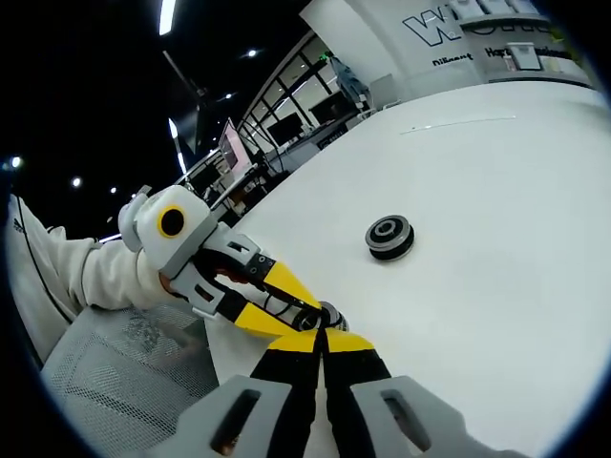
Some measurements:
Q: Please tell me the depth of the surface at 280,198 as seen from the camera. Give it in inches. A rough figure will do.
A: ~22 inches
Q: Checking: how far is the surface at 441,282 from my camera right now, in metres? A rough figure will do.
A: ~0.12 metres
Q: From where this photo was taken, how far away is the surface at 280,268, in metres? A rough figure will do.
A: ~0.15 metres
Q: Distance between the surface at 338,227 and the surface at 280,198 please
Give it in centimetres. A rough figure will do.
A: ~35 centimetres
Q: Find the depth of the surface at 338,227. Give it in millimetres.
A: ~261 millimetres
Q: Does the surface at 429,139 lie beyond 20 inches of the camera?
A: no
